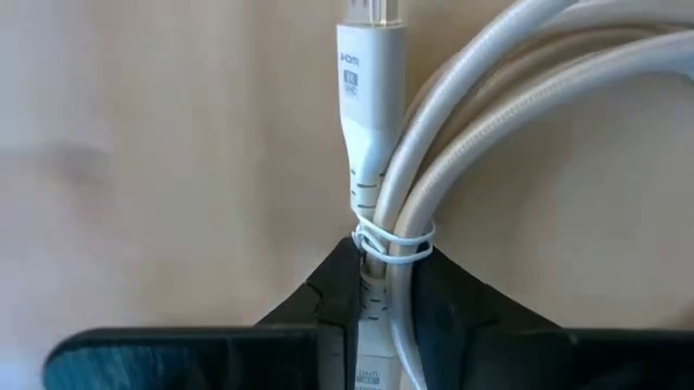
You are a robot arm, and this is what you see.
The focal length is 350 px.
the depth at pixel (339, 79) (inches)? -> about 2.9in
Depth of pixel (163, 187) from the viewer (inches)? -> about 3.3in
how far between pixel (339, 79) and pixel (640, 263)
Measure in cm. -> about 8.5cm
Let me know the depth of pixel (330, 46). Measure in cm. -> about 7.1cm
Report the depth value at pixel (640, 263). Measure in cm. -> about 8.5cm
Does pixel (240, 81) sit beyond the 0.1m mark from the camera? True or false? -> false
